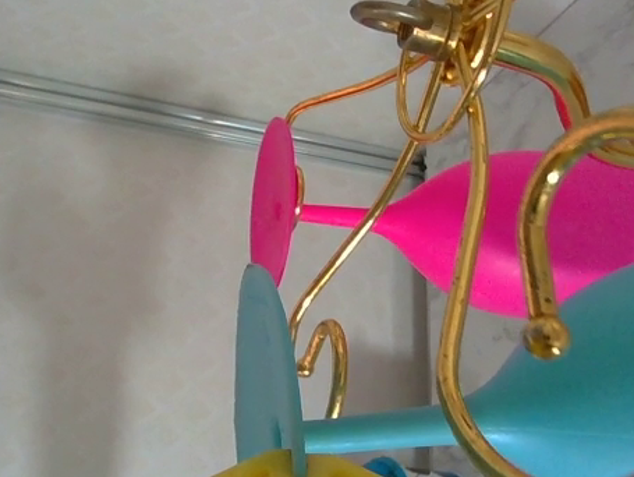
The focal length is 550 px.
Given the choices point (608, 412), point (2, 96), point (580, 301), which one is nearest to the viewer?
point (608, 412)

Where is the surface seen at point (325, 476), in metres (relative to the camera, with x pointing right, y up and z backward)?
(0.001, -0.035, -0.080)

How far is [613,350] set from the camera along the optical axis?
0.375ft

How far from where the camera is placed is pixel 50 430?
63.3 centimetres

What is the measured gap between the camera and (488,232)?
0.231 m

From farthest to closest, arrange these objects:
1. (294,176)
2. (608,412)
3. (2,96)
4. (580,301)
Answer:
(2,96) → (294,176) → (580,301) → (608,412)

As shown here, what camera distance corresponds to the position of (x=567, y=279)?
0.229m

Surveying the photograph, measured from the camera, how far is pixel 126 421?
2.186 feet

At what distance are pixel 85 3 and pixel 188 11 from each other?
0.370ft

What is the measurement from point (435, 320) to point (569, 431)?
2.188 feet

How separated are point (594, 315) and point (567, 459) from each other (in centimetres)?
3.2

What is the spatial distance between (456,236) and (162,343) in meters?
0.568

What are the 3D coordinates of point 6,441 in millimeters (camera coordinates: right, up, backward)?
(-365, -238, -613)

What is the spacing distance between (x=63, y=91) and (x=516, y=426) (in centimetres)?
78.6

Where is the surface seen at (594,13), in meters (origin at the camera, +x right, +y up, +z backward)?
(0.273, 0.221, -0.562)

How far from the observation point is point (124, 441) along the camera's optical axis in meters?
0.658

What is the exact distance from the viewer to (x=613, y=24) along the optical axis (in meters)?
0.535

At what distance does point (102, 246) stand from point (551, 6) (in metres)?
0.608

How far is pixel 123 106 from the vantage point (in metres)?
0.778

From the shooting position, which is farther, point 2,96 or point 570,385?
point 2,96

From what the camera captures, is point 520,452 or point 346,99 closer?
point 520,452

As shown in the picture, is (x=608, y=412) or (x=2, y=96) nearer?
(x=608, y=412)

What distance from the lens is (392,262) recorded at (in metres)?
0.878
